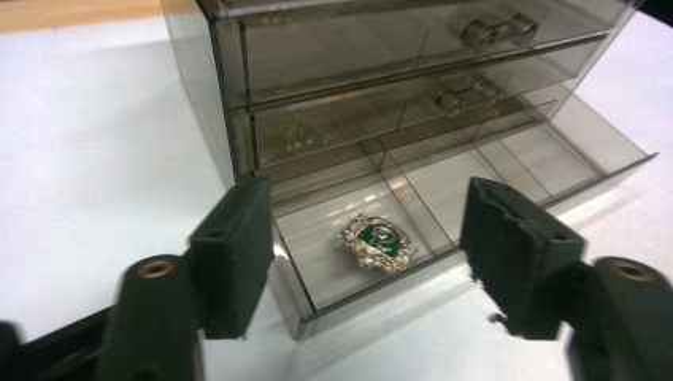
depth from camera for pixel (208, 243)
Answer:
67 mm
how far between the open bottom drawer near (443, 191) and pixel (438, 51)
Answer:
84 mm
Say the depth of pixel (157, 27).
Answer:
266 mm
